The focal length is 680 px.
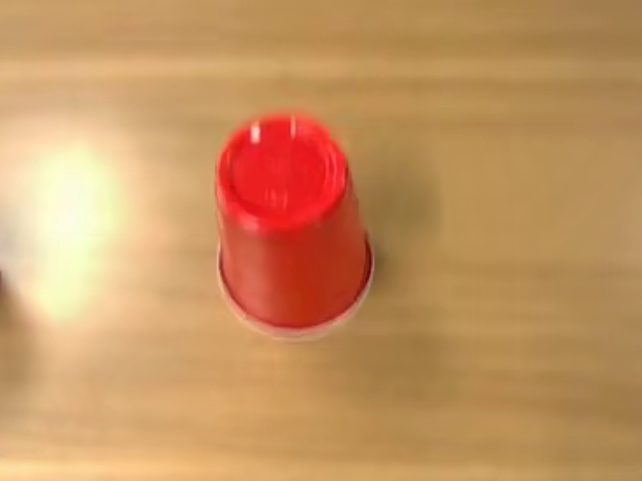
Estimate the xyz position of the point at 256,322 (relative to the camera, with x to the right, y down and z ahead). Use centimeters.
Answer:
(-3.9, 4.9, 40.6)

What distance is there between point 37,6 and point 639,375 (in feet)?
1.58

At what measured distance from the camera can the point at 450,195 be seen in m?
0.44

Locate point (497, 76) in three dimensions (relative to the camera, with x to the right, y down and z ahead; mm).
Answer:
(122, -113, 473)

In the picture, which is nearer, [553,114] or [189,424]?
[189,424]

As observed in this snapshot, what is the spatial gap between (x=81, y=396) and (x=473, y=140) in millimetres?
294

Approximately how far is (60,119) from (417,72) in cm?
24.8

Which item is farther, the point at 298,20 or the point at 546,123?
the point at 298,20

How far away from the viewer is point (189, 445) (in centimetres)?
38.0

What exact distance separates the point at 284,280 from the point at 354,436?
102 mm

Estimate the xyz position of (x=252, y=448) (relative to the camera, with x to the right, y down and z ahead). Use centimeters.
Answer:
(-3.8, 11.7, 37.8)

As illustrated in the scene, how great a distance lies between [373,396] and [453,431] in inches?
1.93

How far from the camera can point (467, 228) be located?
1.405ft

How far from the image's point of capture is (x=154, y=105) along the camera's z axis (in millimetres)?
470

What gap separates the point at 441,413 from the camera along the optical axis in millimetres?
383

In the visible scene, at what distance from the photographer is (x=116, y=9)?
19.83 inches

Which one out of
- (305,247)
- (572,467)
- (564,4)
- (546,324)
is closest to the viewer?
(305,247)

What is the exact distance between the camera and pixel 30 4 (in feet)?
1.67

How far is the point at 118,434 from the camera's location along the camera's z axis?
38.3 centimetres

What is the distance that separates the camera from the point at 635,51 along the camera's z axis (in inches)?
18.82

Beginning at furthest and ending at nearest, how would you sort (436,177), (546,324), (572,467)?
(436,177)
(546,324)
(572,467)

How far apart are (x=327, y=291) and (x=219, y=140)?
0.15 metres

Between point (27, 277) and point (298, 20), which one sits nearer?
point (27, 277)
